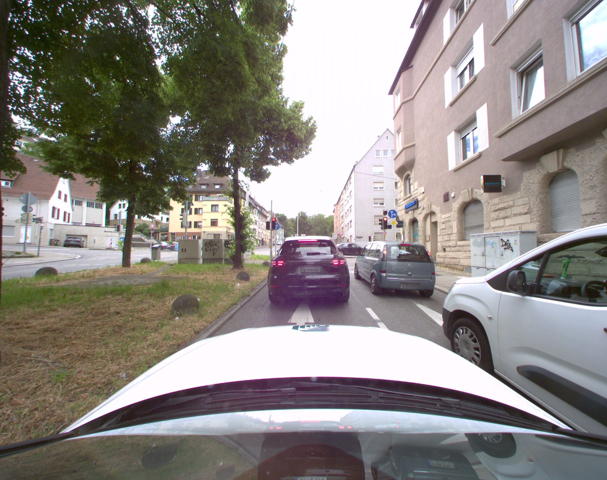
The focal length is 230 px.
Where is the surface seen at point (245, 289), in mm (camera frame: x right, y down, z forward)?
(-1745, 1408, 6379)

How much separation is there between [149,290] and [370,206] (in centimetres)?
3443

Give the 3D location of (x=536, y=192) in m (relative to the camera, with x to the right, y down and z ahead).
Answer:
(6.95, -1.40, 6.91)

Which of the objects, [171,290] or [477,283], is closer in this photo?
[477,283]

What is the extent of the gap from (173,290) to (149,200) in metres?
5.41

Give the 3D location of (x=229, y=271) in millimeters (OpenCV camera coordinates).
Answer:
(-3280, 1365, 9525)

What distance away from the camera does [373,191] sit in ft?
119

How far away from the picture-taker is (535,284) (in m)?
1.99

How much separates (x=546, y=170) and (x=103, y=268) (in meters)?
16.8

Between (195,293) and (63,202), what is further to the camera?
(63,202)

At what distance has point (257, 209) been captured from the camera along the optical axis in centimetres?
7056

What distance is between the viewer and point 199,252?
1266cm

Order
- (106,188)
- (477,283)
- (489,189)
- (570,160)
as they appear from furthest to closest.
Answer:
1. (106,188)
2. (489,189)
3. (570,160)
4. (477,283)

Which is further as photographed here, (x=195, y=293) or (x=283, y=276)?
(x=195, y=293)

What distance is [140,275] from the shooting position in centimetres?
883

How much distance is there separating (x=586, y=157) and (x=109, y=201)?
15197 mm

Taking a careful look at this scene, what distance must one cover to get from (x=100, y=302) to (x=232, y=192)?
641 centimetres

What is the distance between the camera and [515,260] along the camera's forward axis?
2246 millimetres

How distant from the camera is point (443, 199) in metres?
11.8

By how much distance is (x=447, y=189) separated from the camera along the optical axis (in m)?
11.5

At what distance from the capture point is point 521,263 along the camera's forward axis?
85.0 inches

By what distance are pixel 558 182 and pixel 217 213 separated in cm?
4838

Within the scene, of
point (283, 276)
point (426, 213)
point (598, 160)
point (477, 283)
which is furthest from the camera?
point (426, 213)
